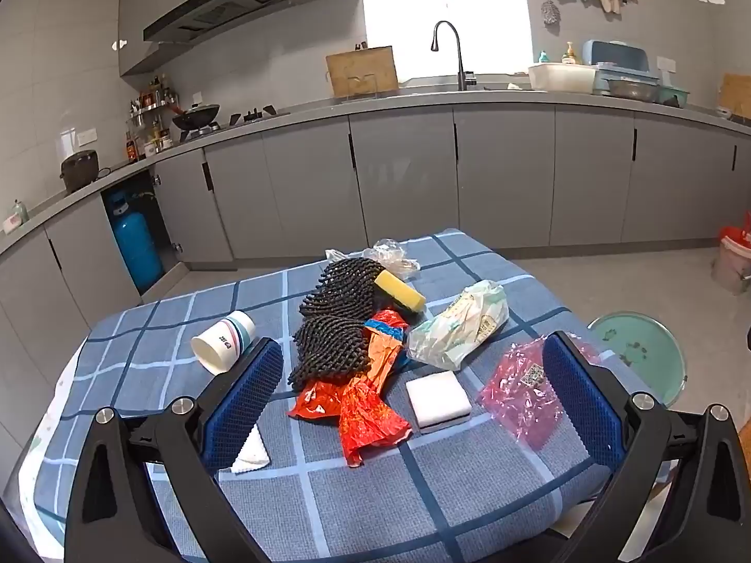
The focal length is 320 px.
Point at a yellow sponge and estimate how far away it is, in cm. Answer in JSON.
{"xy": [399, 291], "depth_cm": 44.1}
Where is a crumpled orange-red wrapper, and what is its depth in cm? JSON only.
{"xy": [369, 405], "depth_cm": 29.6}
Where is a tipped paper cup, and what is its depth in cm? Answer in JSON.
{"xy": [225, 341], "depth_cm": 37.2}
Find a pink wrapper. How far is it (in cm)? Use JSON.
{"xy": [522, 389], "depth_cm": 30.4}
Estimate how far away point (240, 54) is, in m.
1.62
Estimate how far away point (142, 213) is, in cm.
148.2
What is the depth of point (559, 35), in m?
1.42
